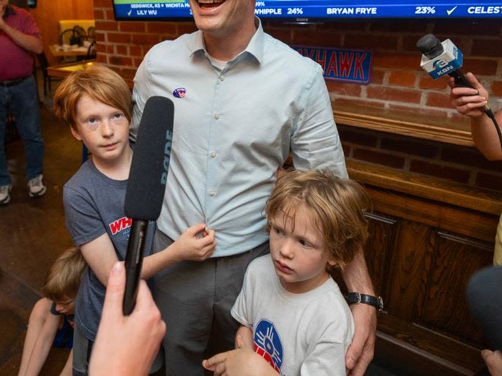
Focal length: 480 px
### The light blue button-up shirt located at (x=237, y=131): how wide?
Approximately 0.509m

### Estimate the camera's range to the light blue button-up shirt located at (x=237, y=131).
Approximately 1.119m

